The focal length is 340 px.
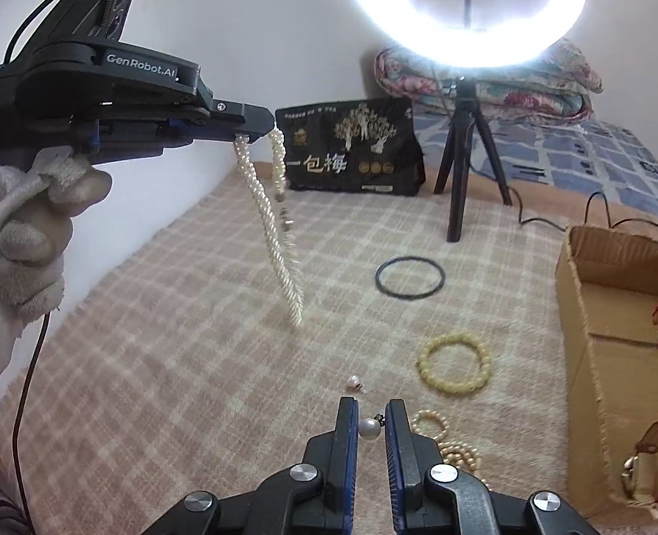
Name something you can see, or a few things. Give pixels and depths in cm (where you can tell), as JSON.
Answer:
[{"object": "pearl necklace", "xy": [271, 231]}, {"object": "blanket", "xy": [170, 354], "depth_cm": 31.4}, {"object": "pearl earring", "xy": [370, 427], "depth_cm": 11.2}]

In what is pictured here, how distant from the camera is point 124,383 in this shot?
0.293m

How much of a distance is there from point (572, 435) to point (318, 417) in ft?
0.593

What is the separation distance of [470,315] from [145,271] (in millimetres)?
442

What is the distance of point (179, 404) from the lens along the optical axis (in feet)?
0.860

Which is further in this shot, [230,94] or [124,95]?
[230,94]

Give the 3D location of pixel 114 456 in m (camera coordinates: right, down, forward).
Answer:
(-0.200, 0.157, 0.226)

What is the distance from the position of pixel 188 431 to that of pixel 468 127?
1.401 feet

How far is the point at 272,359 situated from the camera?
0.284 metres

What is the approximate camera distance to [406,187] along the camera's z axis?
48.6 cm

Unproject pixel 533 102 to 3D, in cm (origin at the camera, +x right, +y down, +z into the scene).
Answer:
(61.6, -55.2, 84.4)

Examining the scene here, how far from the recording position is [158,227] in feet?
1.888

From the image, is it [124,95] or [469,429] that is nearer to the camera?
[124,95]

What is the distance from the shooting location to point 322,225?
45.8 cm

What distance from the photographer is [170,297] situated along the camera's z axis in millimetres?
391

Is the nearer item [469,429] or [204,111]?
[204,111]

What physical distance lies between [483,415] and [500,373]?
0.041m

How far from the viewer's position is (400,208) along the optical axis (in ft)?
1.518
